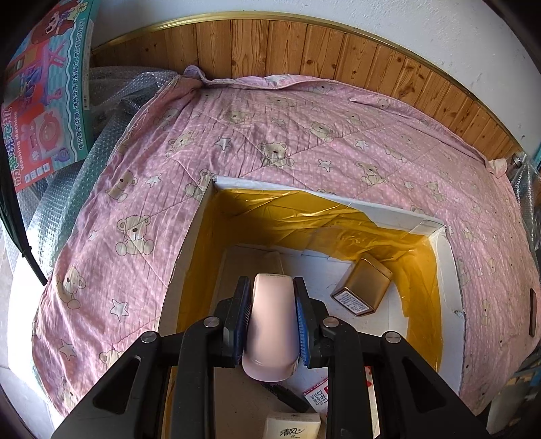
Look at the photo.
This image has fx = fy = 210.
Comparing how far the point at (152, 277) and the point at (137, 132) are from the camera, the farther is the point at (137, 132).
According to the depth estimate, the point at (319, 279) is 24.0 centimetres from the camera.
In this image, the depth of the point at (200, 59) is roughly 39.2 centimetres.
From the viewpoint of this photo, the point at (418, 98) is 41.6 centimetres away.
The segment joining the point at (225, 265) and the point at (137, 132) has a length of 33.7 centimetres.
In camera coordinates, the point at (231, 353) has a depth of 6.6 centimetres.
